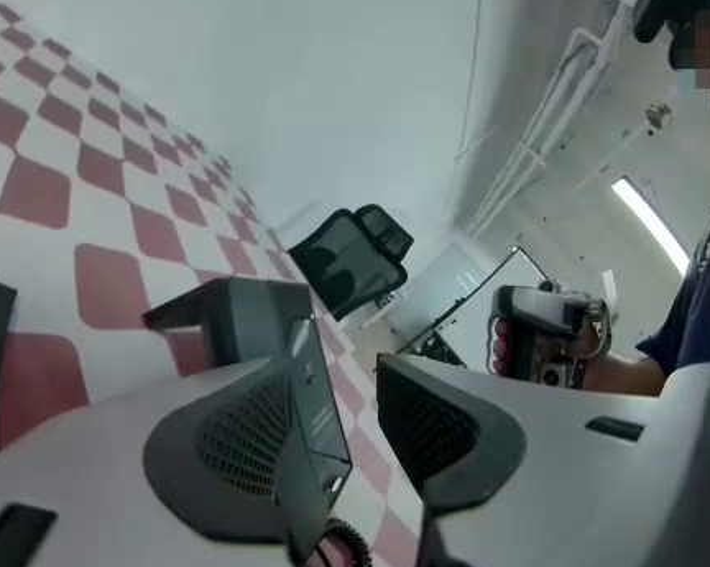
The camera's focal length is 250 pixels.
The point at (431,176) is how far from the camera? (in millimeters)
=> 2022 mm
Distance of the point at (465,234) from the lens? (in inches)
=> 193.2 in
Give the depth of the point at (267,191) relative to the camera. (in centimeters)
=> 94.8 cm
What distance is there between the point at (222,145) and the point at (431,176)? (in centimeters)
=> 184.8 cm
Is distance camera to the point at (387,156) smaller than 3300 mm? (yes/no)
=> yes
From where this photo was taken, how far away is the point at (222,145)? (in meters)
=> 0.633 m
